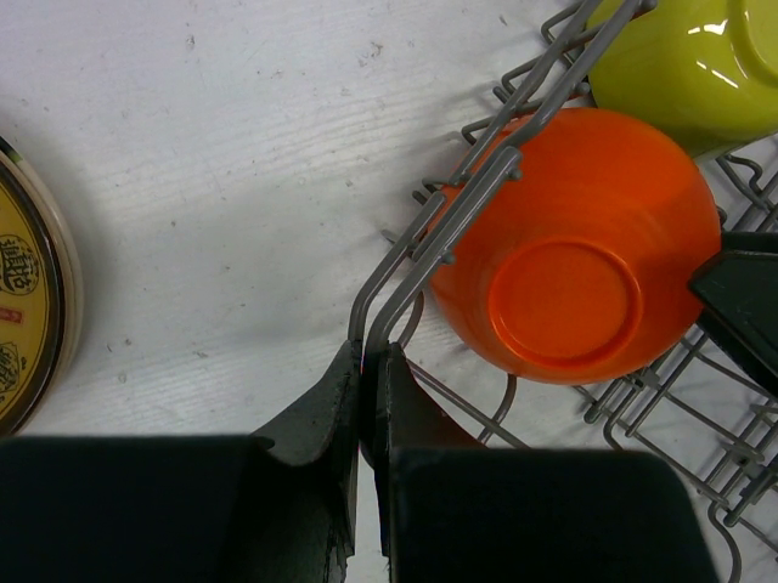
> If you start at the yellow-green bowl @ (689, 67) and move toward the dish rack @ (736, 479) in the picture, do you go down or up?
A: up B: down
B
> If we want the gripper closer to the yellow-green bowl @ (689, 67), do we nudge it right or left?
A: left B: right
B
> gripper goes 4 centimeters forward, fingertips past the dish rack @ (736, 479)?
A: No B: Yes
B
> Which horizontal direction, as seen in the wrist camera image, should the dish rack @ (736, 479) be moved so it's aligned with the gripper?
A: right B: left
B
> With respect to the camera, is the yellow-green bowl @ (689, 67) moved farther or closer when it's brought to the dish rack @ (736, 479)?
A: farther B: closer
A
